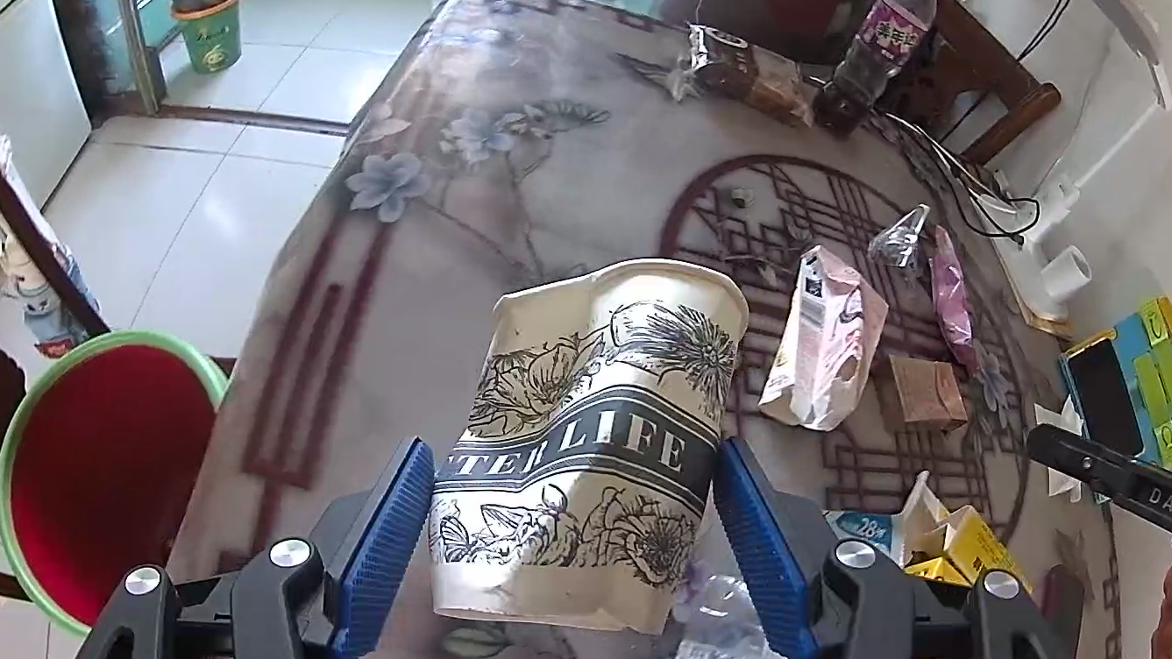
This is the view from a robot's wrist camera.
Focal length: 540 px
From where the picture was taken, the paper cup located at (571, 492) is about 10 cm away.
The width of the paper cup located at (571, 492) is 5 cm.
